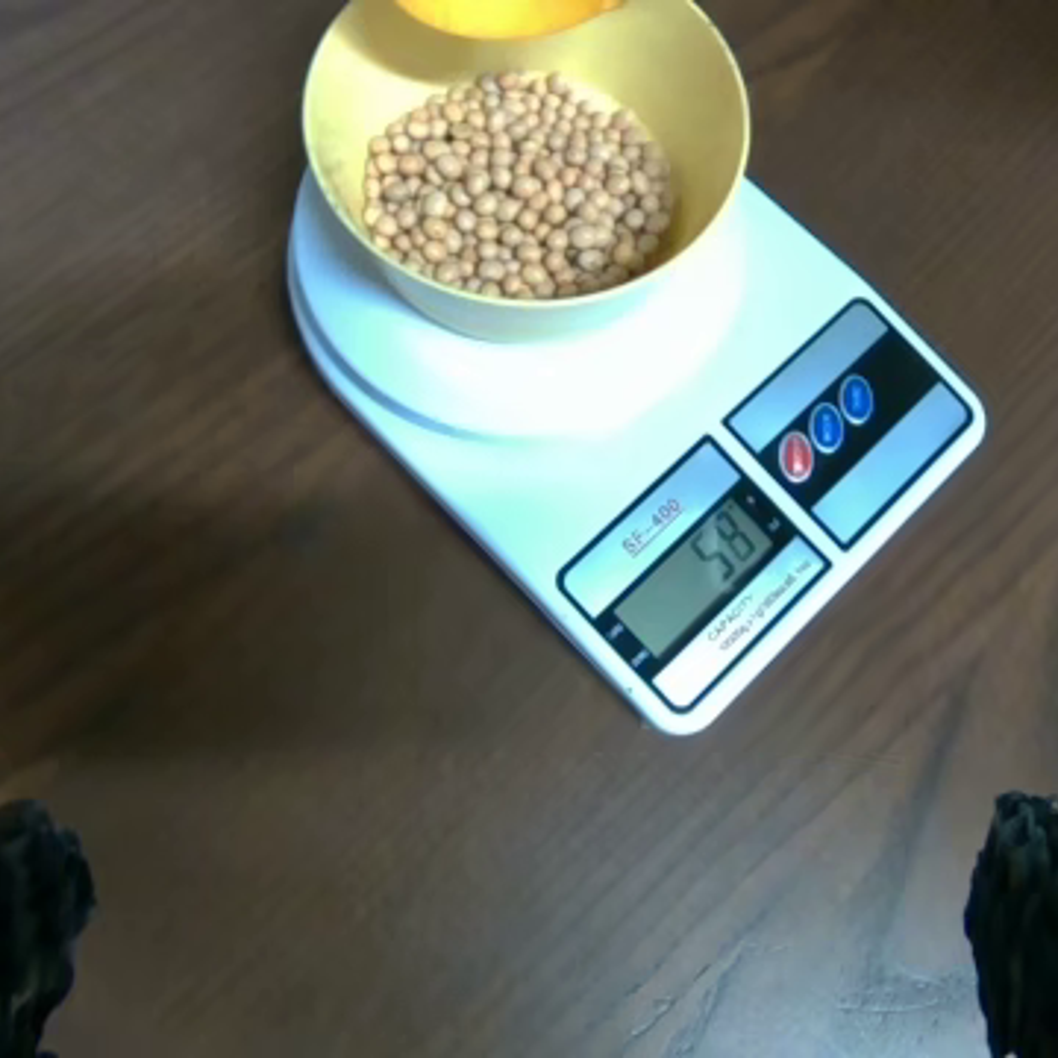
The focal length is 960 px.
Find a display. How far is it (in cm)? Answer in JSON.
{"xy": [721, 553], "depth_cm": 28.8}
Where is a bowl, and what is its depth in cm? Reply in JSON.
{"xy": [642, 54], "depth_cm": 27.8}
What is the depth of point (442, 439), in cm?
28.5
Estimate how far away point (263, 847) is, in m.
0.272
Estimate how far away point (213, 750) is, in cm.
27.9
